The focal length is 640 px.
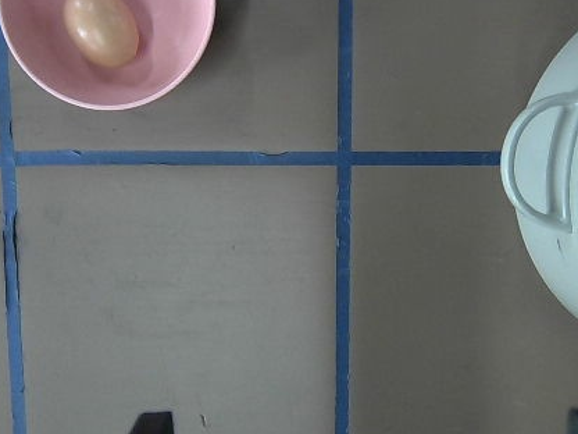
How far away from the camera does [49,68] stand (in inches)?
16.39

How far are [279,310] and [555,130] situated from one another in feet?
0.750

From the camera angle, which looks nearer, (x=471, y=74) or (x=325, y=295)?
(x=471, y=74)

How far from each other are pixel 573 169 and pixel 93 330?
34.5 centimetres

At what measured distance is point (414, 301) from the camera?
46.1 centimetres

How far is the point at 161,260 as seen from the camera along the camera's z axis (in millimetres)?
469

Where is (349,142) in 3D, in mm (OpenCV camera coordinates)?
(43, -52, 448)

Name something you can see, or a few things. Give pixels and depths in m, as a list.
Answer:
- egg [100,25]: 0.414 m

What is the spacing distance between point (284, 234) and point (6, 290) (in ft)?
0.679

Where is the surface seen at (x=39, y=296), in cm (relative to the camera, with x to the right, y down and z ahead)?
(-18.1, 5.8, 47.9)

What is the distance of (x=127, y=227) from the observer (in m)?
0.467

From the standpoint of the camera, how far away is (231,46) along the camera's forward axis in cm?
44.4

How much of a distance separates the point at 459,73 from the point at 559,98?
118 mm

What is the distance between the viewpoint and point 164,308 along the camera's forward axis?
0.474 meters

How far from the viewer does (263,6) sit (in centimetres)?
43.9

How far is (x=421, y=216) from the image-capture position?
452 millimetres
